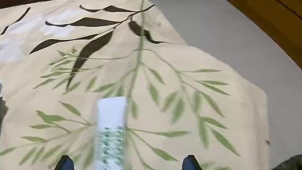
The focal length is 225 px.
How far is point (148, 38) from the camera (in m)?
0.284
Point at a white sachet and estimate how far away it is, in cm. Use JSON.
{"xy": [110, 156], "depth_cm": 14.0}
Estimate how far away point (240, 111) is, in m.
0.172
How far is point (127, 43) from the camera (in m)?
0.257
